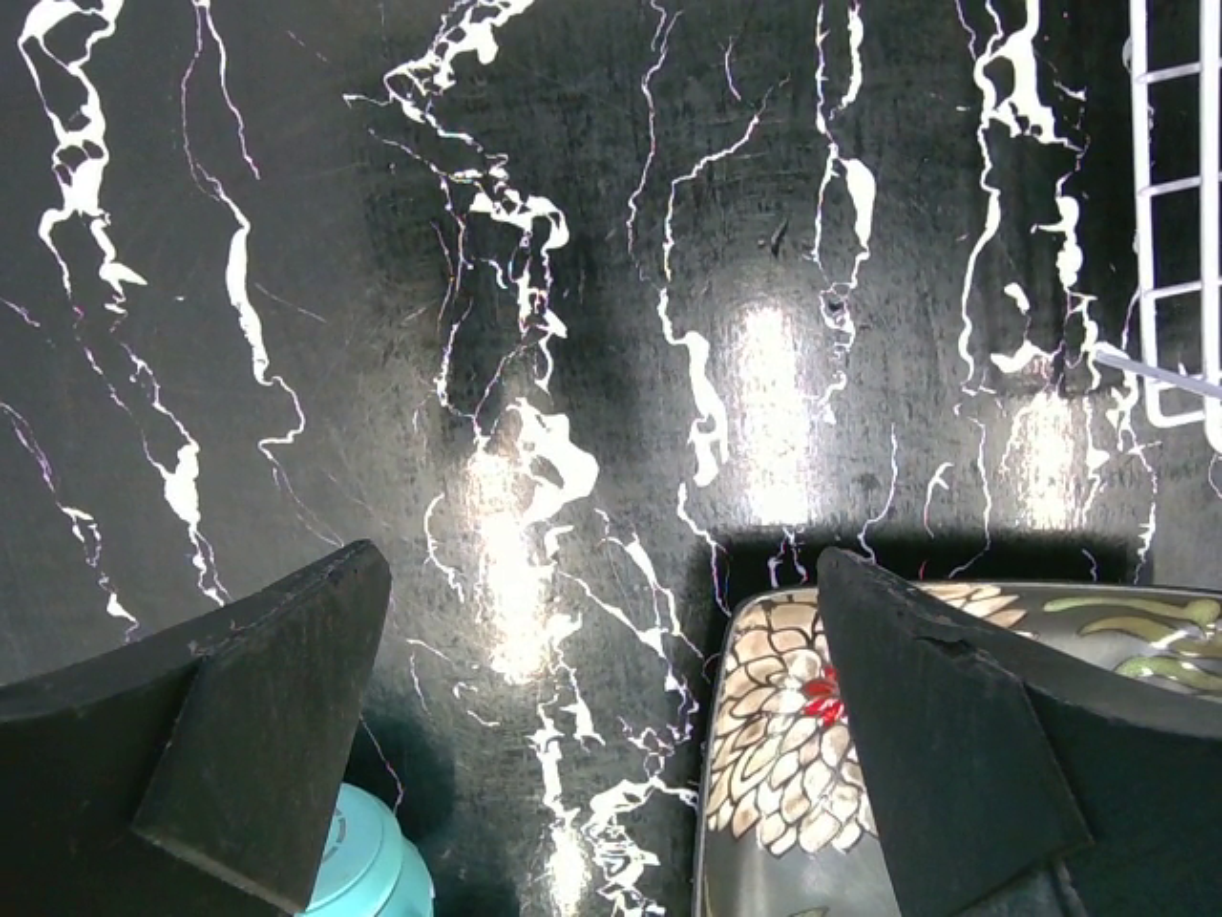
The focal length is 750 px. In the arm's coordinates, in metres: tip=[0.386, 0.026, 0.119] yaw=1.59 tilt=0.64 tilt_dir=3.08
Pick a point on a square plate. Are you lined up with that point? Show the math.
Square plate: pixel (802, 746)
Spot straight below the gripper: (589, 450)
Offset right in the picture ≈ 0.081 m
Offset up in the picture ≈ -0.112 m
Picture right, in the arm's axes = (cos(yaw), sin(yaw)) = (cos(1.59), sin(1.59)) = (-0.019, 1.000)
Picture up, in the arm's axes = (-sin(yaw), cos(yaw)) = (-1.000, -0.019)
Move = offset right × picture right + offset up × picture up = 0.081 × (-0.019, 1.000) + (-0.112) × (-1.000, -0.019) = (0.110, 0.083) m
Target = tip + move = (0.386, 0.026) + (0.110, 0.083) = (0.496, 0.109) m
Distance to move = √(0.110² + 0.083²) = 0.138 m
Lined up (within 0.02 m)? 0.138 ≥ 0.02, so no
